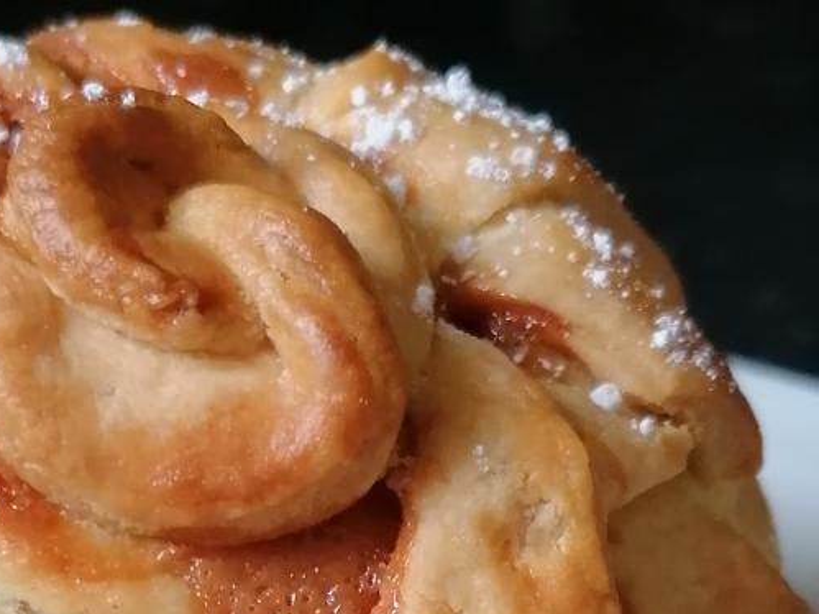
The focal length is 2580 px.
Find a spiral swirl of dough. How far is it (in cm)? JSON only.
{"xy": [173, 330], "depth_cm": 21.2}
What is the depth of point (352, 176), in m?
0.23
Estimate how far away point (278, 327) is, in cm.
21.4
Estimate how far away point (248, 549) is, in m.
0.22
